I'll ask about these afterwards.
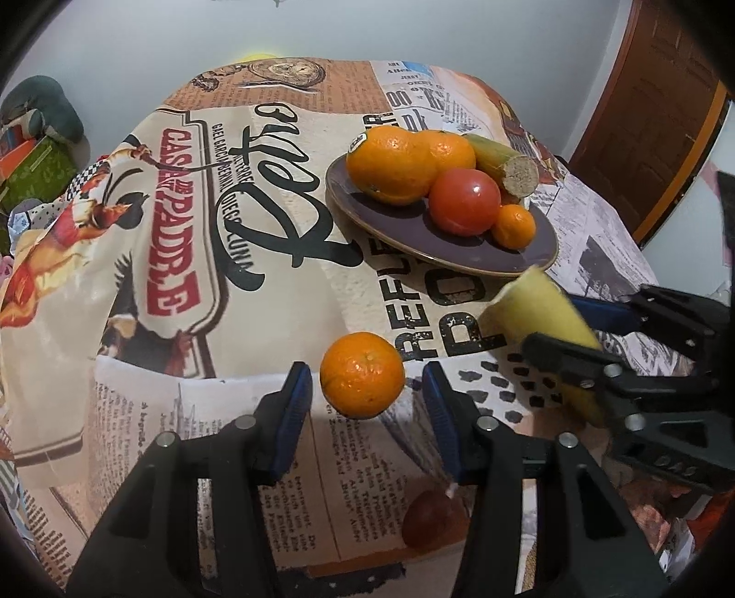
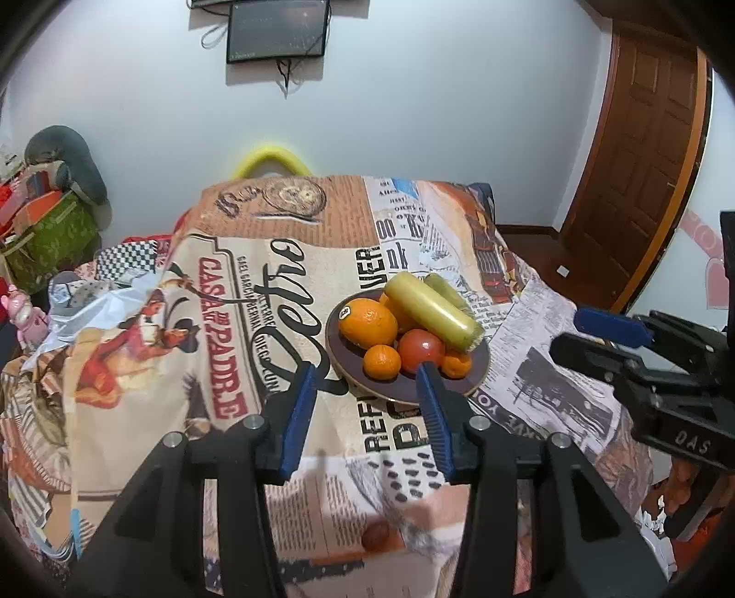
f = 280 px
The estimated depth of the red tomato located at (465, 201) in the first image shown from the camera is 0.16 metres.
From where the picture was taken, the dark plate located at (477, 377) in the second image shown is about 0.28 metres away.
